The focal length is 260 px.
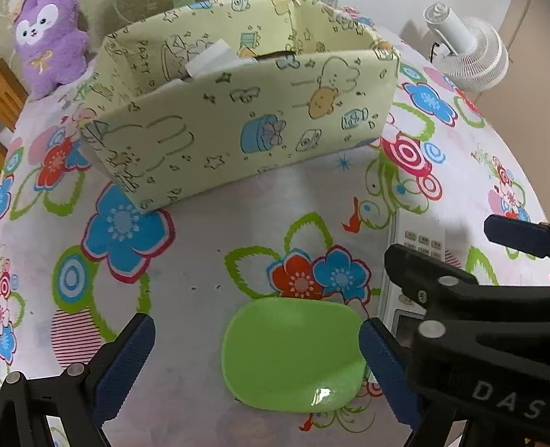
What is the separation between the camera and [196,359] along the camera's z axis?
142 millimetres

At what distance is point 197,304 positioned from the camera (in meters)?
0.157

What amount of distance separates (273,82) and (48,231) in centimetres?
23.1

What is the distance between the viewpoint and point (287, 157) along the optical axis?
0.185 metres

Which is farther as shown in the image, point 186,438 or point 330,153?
point 330,153

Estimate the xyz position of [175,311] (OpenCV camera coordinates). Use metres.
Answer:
(-0.066, 0.058, 0.153)

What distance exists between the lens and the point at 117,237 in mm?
172

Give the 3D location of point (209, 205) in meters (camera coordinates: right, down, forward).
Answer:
(-0.048, -0.013, 0.185)

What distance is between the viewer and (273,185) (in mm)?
194

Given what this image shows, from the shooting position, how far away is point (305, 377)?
13.4 cm

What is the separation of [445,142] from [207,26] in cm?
27.6

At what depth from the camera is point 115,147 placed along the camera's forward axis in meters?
0.112

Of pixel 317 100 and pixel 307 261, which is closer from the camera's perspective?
pixel 317 100

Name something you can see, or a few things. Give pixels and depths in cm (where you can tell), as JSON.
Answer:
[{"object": "flat green oval case", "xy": [291, 353], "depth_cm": 14.1}, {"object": "purple plush toy", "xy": [48, 49]}, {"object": "pale yellow patterned box", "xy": [240, 119], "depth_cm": 13.3}]

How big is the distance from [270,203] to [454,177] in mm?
195

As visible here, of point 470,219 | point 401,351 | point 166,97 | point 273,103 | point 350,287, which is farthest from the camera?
point 470,219

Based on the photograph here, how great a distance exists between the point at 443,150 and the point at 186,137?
256 millimetres

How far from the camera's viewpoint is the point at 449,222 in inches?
7.56
